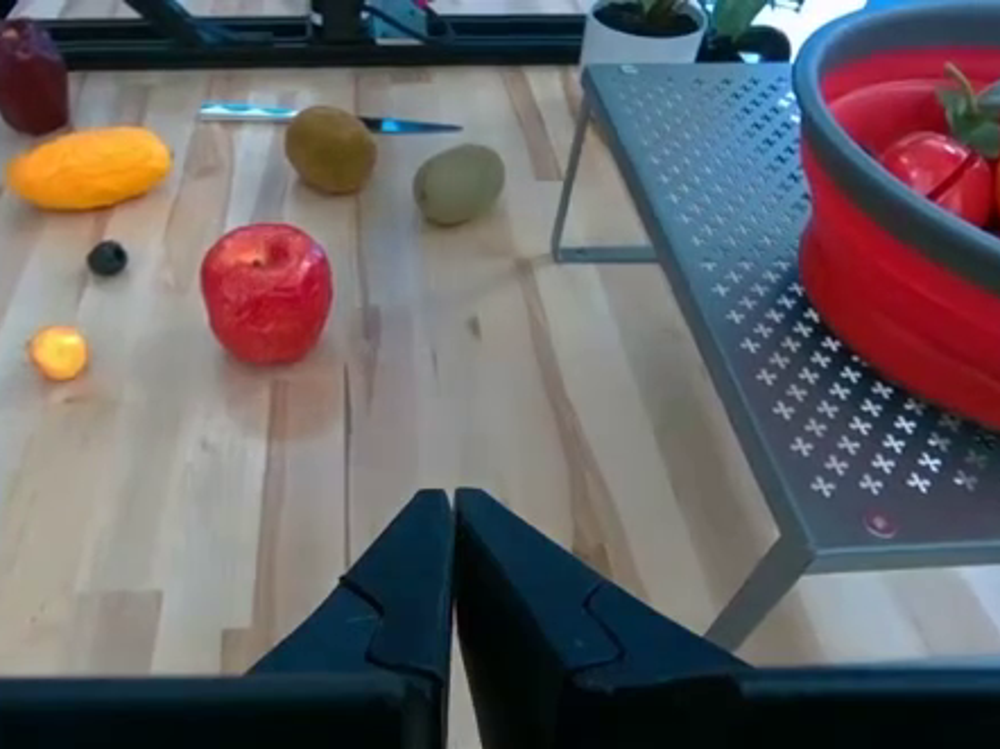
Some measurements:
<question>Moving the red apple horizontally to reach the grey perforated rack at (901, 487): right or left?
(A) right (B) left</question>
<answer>A</answer>
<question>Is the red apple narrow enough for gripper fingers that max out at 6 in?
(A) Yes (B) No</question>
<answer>A</answer>
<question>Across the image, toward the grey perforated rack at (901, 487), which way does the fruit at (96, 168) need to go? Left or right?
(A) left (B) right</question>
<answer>B</answer>
